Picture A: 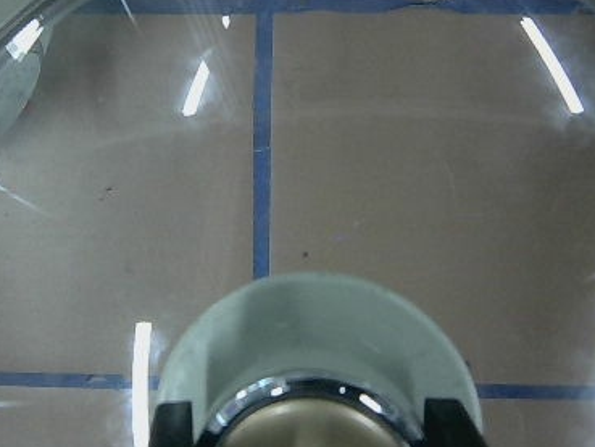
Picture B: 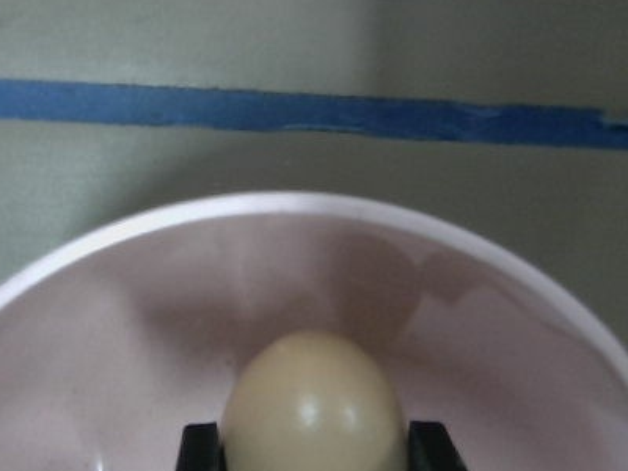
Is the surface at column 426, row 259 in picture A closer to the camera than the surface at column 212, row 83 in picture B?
nope

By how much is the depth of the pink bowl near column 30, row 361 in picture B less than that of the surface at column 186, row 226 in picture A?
26.4 cm

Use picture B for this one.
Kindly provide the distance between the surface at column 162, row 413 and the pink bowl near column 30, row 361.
around 4.1 cm

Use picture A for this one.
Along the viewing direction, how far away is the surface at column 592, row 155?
around 43.8 cm

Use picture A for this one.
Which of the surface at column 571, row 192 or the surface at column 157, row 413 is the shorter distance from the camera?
the surface at column 157, row 413

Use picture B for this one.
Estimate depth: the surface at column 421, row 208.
around 19.7 cm

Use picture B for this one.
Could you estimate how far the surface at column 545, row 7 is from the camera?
around 18.6 cm

